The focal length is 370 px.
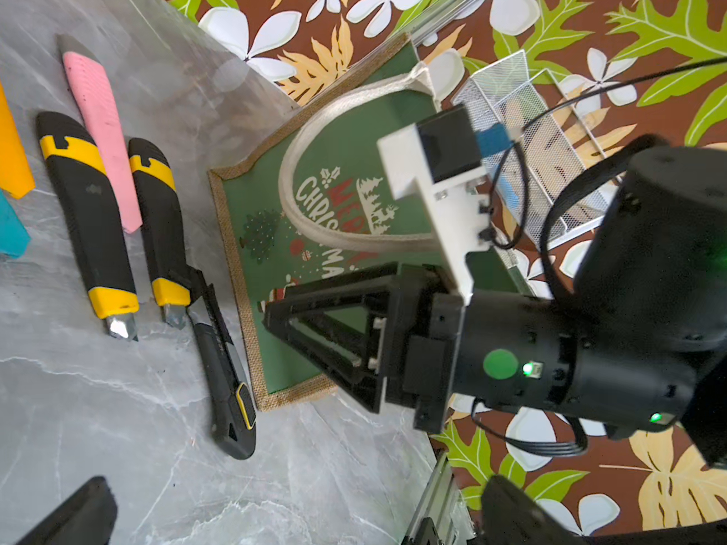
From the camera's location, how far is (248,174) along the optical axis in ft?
1.339

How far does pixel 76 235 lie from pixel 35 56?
0.147 meters

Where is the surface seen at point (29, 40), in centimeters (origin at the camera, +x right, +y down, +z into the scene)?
(-25.5, -16.7, 24.8)

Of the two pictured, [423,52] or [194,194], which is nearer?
[194,194]

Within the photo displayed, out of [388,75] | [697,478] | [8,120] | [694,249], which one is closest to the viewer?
[694,249]

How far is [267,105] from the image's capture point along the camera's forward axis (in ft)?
2.032

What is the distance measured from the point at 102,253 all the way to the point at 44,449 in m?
0.117

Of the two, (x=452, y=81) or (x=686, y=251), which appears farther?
(x=452, y=81)

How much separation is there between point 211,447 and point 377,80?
323 mm

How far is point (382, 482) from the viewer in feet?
1.626

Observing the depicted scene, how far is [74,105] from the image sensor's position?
26.5cm

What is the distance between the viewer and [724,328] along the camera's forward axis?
0.527ft

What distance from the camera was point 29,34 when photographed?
0.822 feet

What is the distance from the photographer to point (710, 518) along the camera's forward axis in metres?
0.626

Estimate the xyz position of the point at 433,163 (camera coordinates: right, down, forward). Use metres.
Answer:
(0.033, -0.051, 0.200)

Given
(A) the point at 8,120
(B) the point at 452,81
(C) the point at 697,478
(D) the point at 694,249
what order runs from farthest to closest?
(B) the point at 452,81 > (C) the point at 697,478 > (A) the point at 8,120 > (D) the point at 694,249

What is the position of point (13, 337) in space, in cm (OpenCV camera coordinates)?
(-19.3, 3.3, 17.2)

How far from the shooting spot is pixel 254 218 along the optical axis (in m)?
0.390

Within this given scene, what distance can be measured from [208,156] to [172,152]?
0.059 m

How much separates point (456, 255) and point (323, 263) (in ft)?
0.540

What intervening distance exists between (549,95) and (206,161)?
23.58 inches

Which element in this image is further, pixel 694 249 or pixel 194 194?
pixel 194 194

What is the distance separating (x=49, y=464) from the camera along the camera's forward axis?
167 mm
